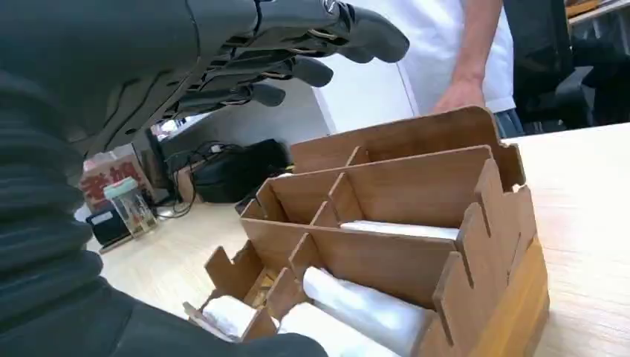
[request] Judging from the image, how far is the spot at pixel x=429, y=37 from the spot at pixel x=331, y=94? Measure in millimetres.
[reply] 296 millimeters
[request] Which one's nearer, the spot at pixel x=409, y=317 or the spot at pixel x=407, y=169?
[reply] The spot at pixel x=409, y=317
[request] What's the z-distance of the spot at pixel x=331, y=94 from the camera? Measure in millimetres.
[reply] 469 millimeters
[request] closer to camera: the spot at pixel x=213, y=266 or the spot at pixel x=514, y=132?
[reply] The spot at pixel x=213, y=266
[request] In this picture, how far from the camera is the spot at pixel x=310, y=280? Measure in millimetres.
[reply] 195 millimeters
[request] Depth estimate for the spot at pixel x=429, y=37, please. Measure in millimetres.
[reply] 625 millimeters
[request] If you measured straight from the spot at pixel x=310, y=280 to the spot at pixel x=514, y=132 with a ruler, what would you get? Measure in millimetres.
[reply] 607 millimeters
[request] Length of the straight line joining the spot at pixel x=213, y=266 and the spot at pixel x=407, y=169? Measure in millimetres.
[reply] 180 millimeters
